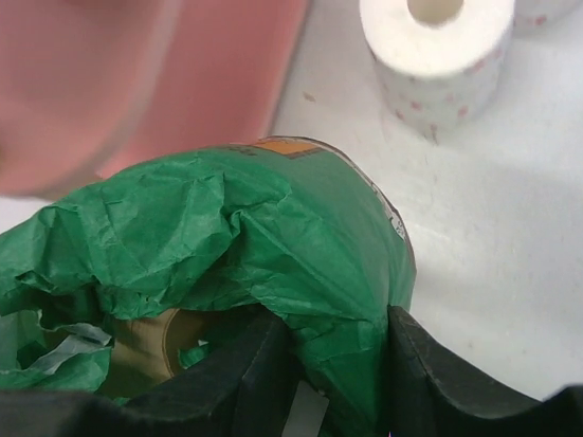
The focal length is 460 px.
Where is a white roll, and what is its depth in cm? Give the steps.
Position in the image: (436, 39)
Opposite edges: (376, 70), (499, 70)
Size in the image = 499 - 376 = 123 px
Physical size ≈ 9.0 cm
Depth = focal length × physical size / size in the image = 460 × 9.0 / 123 = 33.7 cm
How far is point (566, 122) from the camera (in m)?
0.39
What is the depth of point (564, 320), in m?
0.38
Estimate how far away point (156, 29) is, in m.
0.26
